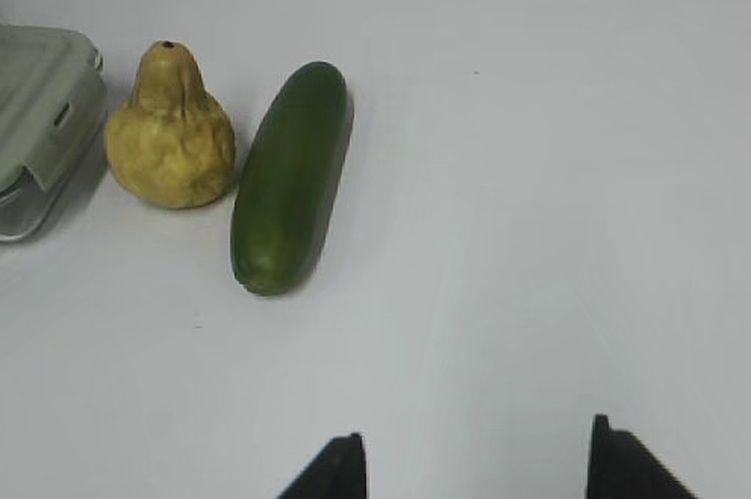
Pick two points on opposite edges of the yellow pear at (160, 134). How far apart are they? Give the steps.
True span ≈ 6.7 cm
Edge pixels: (109, 163), (217, 102)
Span in the image = √((217 - 109)² + (163 - 102)²) = 124 px
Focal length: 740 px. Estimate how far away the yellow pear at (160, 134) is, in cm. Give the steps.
Distance from the camera = focal length × true span / span in the image = 740 × 6.7 / 124 = 40.0 cm
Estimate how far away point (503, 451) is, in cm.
35.4
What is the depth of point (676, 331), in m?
0.392
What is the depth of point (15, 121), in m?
0.400
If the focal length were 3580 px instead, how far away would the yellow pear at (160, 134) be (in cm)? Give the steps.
Distance from the camera = focal length × true span / span in the image = 3580 × 6.7 / 124 = 193.4 cm
